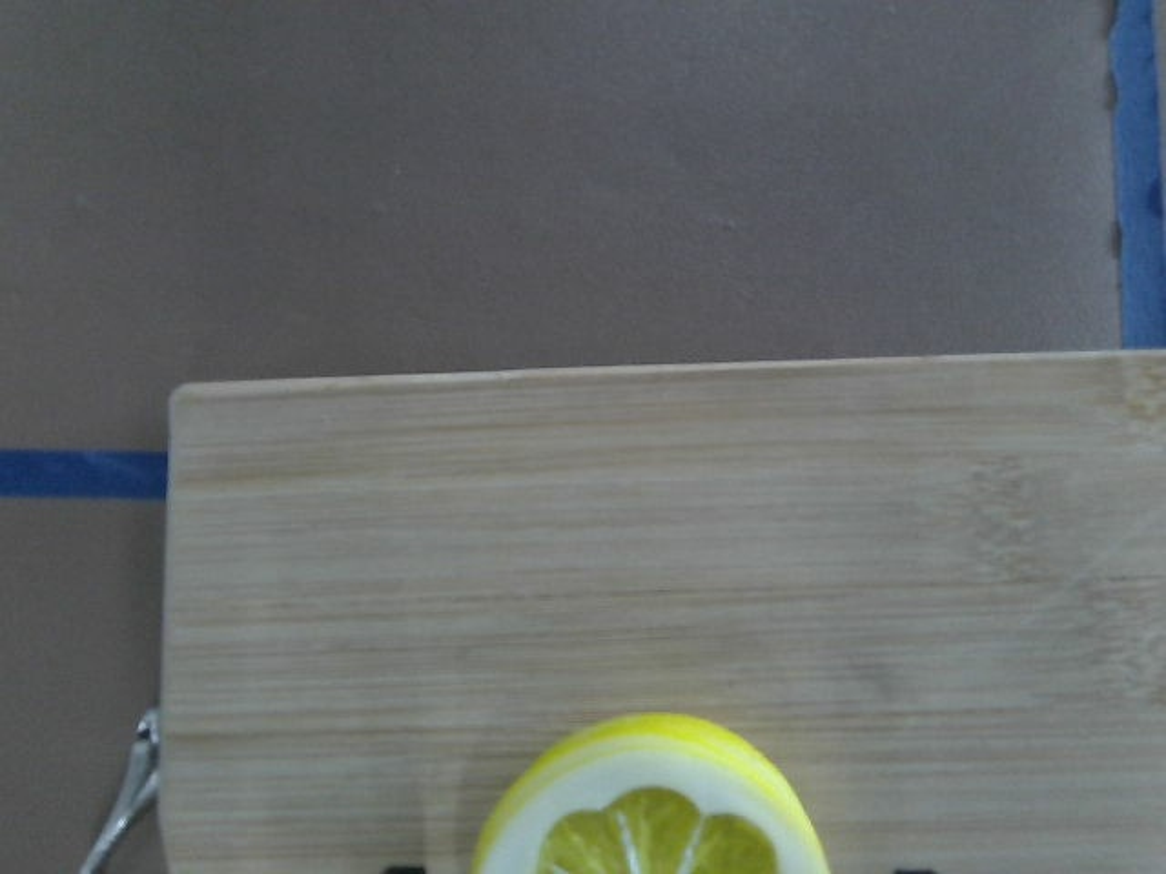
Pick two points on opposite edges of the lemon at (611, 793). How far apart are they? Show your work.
True size ≈ 4.9 cm
Edge pixels: (505, 793), (795, 793)
Size in the image = 795 − 505 = 290 px
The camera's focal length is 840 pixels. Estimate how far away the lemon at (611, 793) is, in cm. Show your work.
Distance = focal length × true size / size in the image = 840 × 4.9 / 290 = 14.2 cm
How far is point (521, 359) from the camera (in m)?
0.181
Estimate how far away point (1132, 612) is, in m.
0.154
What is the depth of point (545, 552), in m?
0.157
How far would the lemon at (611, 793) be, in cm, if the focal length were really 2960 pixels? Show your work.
Distance = focal length × true size / size in the image = 2960 × 4.9 / 290 = 50.0 cm
